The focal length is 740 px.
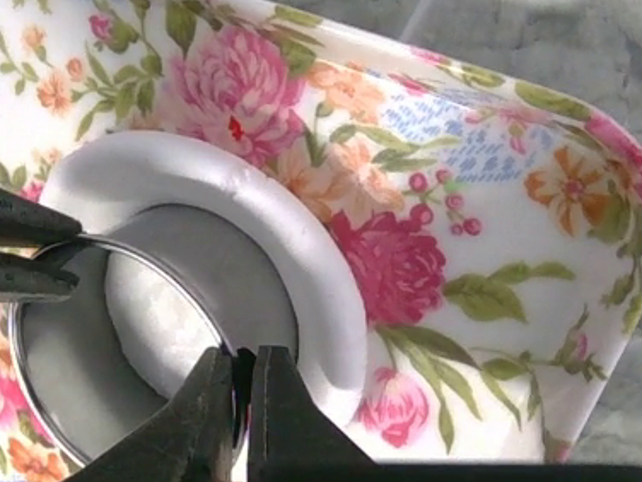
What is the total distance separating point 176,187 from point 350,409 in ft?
0.199

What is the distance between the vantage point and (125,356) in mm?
182

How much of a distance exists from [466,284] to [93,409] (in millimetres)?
92

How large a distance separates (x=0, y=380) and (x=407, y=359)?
13.5cm

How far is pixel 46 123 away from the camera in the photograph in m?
0.181

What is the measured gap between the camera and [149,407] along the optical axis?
0.590 ft

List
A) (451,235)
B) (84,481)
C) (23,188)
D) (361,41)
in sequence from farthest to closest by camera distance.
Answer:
(23,188) > (451,235) > (361,41) > (84,481)

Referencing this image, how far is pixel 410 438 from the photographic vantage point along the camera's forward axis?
6.60 inches

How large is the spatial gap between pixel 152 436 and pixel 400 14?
8.9cm

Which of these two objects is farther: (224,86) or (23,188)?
(23,188)

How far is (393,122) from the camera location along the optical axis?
5.69 inches

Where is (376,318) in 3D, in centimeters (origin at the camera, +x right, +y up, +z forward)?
(1.2, -1.7, 16.1)

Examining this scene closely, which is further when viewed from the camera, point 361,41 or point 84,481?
point 361,41

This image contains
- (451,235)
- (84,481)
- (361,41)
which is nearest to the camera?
(84,481)

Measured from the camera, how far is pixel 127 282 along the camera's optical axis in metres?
0.174

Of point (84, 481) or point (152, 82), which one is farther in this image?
point (152, 82)

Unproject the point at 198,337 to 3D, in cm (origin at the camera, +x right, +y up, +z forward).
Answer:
(-2.9, -2.2, 17.1)

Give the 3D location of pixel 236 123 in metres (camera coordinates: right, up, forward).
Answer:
(-0.018, 0.025, 0.159)

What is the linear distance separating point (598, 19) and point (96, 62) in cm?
10.6

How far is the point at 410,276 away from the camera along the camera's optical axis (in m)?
0.154

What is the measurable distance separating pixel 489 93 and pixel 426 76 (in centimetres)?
1.1

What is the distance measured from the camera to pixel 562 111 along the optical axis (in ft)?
0.387

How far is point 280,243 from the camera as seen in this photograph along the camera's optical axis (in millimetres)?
153
